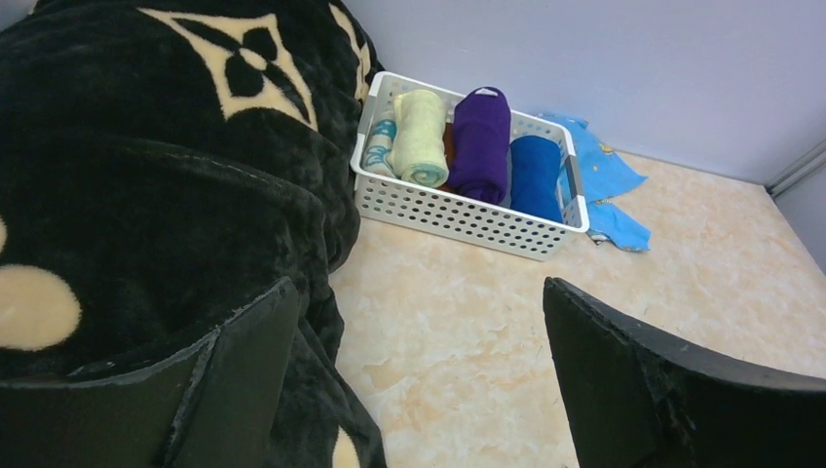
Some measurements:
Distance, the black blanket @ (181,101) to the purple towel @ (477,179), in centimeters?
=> Approximately 30.0cm
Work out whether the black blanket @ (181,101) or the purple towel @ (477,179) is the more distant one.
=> The purple towel
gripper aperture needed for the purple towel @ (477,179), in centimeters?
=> Approximately 6.4cm
